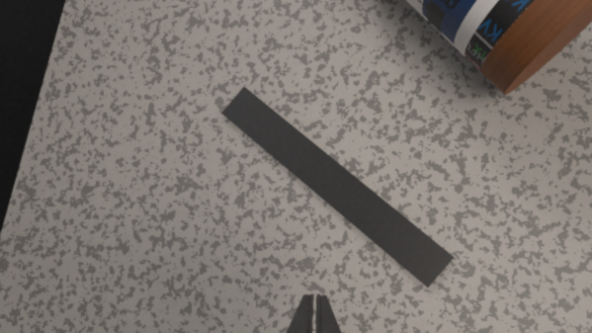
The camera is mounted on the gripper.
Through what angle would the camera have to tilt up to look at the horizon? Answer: about 73 deg
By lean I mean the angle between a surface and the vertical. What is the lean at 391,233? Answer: about 90 deg
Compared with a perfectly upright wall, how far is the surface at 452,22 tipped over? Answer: about 11 deg
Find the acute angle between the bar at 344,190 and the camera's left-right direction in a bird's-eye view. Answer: about 41 deg
